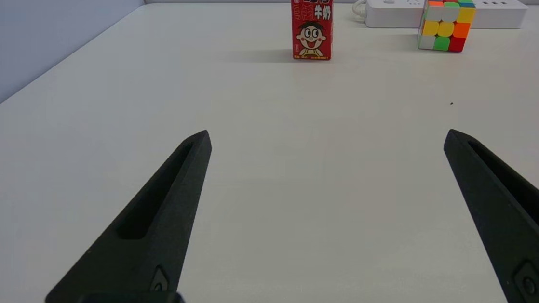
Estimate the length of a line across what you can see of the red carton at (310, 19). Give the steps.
Real size ≈ 4.8 cm
Opposite edges: (291, 19), (332, 19)
Size in the image = 332 - 291 = 41 px
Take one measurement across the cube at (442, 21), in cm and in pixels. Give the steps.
Real size ≈ 6.1 cm
Opposite edges: (420, 20), (471, 24)
Size in the image = sqrt((471 - 420)^2 + (24 - 20)^2) = 51 px
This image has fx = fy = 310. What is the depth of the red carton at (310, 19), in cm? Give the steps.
Depth = focal length * real size / size in the image = 310 * 4.8 / 41 = 36.3 cm
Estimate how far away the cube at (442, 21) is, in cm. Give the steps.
Depth = focal length * real size / size in the image = 310 * 6.1 / 51 = 37.1 cm
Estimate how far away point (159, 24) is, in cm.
49.5
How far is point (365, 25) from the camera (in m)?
0.488
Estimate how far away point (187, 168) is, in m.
0.096
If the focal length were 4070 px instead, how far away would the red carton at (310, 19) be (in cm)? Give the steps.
Depth = focal length * real size / size in the image = 4070 * 4.8 / 41 = 476.5 cm
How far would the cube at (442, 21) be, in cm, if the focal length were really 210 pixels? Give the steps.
Depth = focal length * real size / size in the image = 210 * 6.1 / 51 = 25.1 cm
